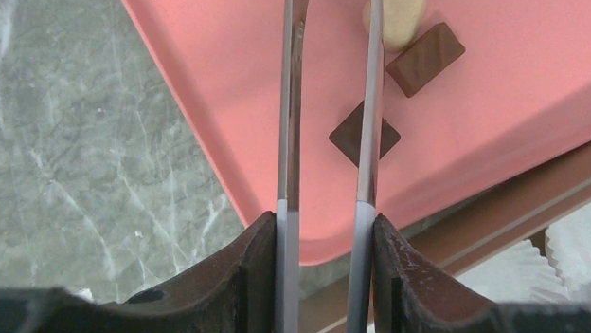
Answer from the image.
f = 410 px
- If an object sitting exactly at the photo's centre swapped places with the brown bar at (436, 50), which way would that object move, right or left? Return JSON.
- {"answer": "right"}
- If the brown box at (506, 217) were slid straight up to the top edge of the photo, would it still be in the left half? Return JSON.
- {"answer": "no"}
